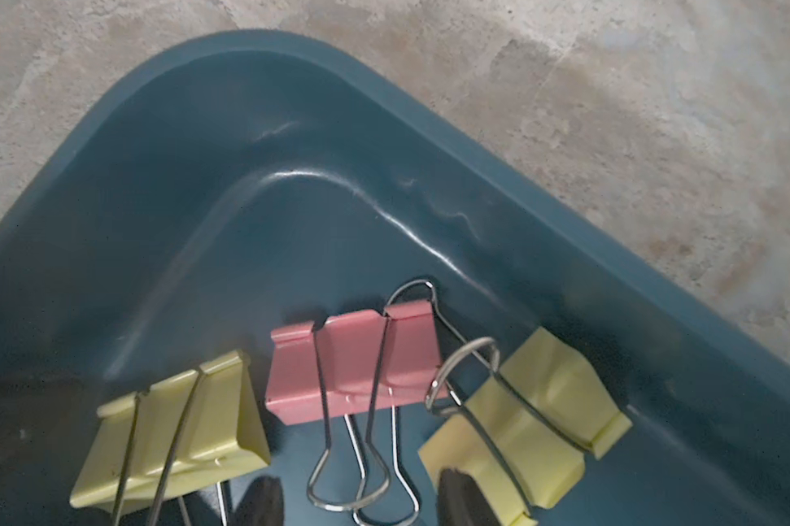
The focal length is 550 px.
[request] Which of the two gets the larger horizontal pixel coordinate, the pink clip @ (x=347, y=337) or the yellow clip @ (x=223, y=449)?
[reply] The pink clip
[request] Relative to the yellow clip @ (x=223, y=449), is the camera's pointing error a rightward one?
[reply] Yes
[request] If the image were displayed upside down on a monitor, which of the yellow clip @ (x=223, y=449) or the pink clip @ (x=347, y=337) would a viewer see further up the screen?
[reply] The yellow clip
